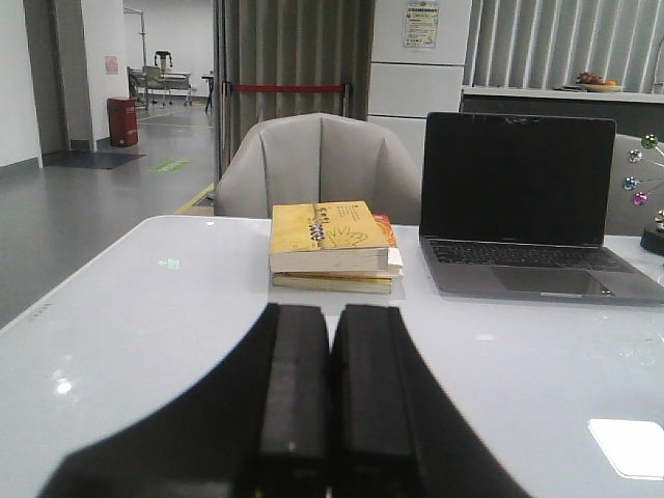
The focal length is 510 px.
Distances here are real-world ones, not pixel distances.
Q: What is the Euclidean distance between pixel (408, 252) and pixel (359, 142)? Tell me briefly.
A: roughly 48.1 centimeters
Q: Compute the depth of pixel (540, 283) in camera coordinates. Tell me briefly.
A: 67.9 centimeters.
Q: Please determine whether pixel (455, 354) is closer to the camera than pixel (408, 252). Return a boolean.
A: true
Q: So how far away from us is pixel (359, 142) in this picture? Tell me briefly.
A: Depth: 121.1 centimeters.
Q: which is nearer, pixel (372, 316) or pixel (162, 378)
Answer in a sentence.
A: The nearer one is pixel (372, 316).
